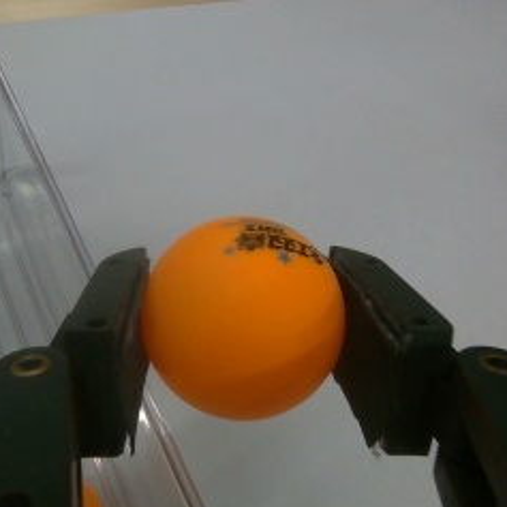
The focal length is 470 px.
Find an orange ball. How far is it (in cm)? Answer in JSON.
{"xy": [244, 298], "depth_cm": 6.8}
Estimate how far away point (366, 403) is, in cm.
7.7
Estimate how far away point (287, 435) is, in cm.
19.5
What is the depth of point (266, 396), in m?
0.074
